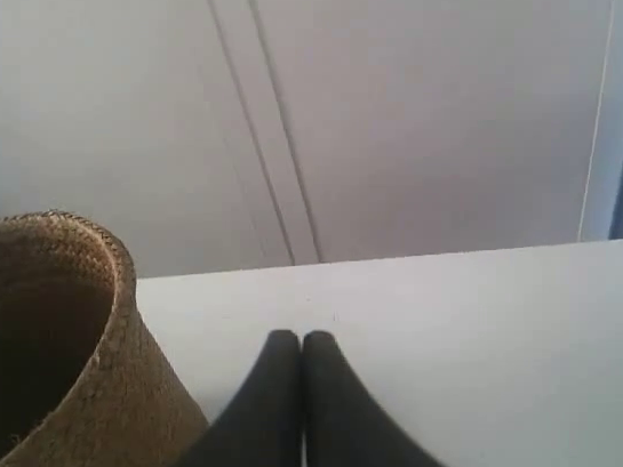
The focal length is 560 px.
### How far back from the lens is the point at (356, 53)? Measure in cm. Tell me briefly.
The camera is separated from the point at (356, 53) by 87.1 cm.

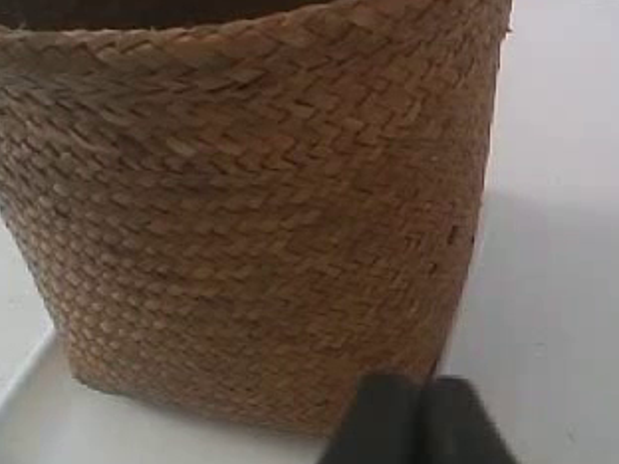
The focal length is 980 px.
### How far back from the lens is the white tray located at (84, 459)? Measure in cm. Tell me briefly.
The camera is separated from the white tray located at (84, 459) by 46.9 cm.

